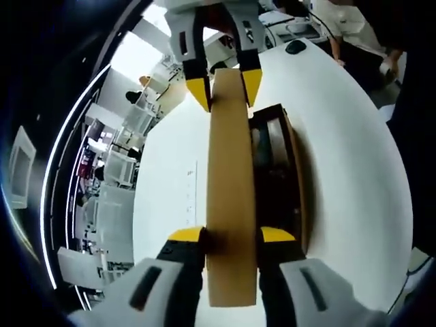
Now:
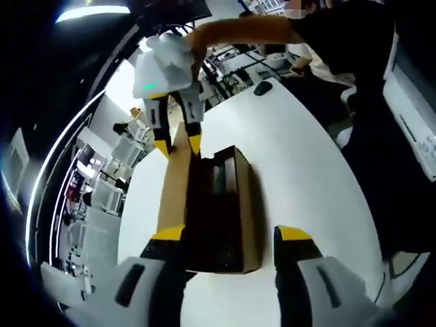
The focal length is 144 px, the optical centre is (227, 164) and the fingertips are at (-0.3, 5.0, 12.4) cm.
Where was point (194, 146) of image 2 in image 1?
[249, 89]
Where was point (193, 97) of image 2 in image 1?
[250, 16]
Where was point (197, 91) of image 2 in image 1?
[255, 10]
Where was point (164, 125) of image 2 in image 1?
[200, 55]
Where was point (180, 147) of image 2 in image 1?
[225, 96]
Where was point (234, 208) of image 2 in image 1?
[288, 180]
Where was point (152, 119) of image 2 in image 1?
[182, 48]
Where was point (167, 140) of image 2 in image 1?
[205, 80]
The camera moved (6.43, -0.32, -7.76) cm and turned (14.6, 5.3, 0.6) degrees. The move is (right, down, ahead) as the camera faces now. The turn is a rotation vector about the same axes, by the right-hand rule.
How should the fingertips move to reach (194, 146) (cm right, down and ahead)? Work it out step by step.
Same point in image 1: (249, 89)
Lens distortion: small
With the camera's turn undone = (249, 89) rotated by (-14.6, -5.3, -0.6) degrees = (234, 131)
Disparity in x = 234 - 194 = 40 px
Pixels from centre = 234 - 227 = 7 px
Depth = (focal length * move right - pixels from centre * move ahead) / disparity = (144 * 6.43 - 7 * (-7.76)) / 40 = (925.92 - (-54.32)) / 40 = 980.24 / 40 = 24.5 cm
Right of the camera: about -5.8 cm
Down from the camera: about -3.1 cm
From the fingertips = (right, down, depth) - fingertips = (-5.8, -3.1, 24.5) - (-0.3, 5.0, 12.4) = (-5.5, -8.1, 12.1) cm
Between the fingers? no
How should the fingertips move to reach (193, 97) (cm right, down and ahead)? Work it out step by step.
Same point in image 1: (250, 16)
Lens distortion: too large to triangulate
Estimated depth: about 19.1 cm
Right of the camera: about -5.1 cm
Down from the camera: about -9.8 cm
From the fingertips = (right, down, depth) - fingertips = (-5.1, -9.8, 19.1) - (-0.3, 5.0, 12.4) = (-4.8, -14.8, 6.7) cm
Between the fingers? no
